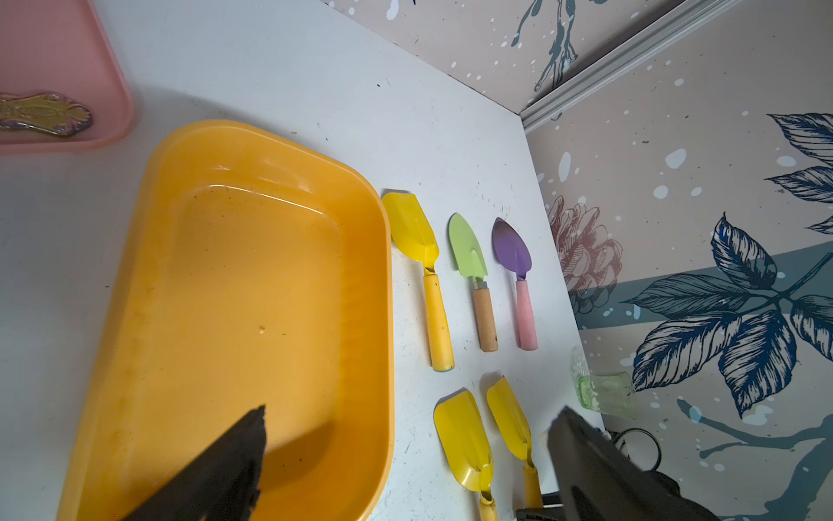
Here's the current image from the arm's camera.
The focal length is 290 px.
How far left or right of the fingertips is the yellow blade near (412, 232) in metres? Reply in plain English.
The left/right gap between the gripper fingers and the yellow blade near (412, 232) measures 0.001 metres to the right.
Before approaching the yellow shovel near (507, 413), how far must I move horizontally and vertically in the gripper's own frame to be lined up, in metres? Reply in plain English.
Aligning the claw with the yellow shovel near (507, 413) in the gripper's frame takes 0.120 metres to the right and 0.241 metres down.
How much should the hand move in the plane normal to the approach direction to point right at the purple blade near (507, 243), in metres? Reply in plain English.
The in-plane displacement from the gripper axis to the purple blade near (507, 243) amounts to 0.162 metres to the right and 0.117 metres down.
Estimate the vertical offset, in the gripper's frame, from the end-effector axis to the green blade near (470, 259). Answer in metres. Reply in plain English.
The TCP, moving up or down in gripper coordinates to center on the green blade near (470, 259), needs to go 0.107 metres down.
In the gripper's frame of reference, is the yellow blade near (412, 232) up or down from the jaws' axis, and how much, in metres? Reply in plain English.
The up/down offset of the yellow blade near (412, 232) from the tool axis, in the gripper frame, is 0.041 metres down.
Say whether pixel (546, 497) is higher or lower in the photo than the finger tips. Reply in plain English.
Pixel (546, 497) is lower in the photo.
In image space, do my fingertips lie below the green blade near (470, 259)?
Yes.
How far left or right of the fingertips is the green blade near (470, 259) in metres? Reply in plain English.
The left/right gap between the gripper fingers and the green blade near (470, 259) measures 0.084 metres to the right.
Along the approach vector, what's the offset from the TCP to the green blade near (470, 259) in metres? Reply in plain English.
To be level with the green blade near (470, 259), the gripper must still advance 0.308 metres.
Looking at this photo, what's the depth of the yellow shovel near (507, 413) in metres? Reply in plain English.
The distance from the camera to the yellow shovel near (507, 413) comes out to 0.364 metres.
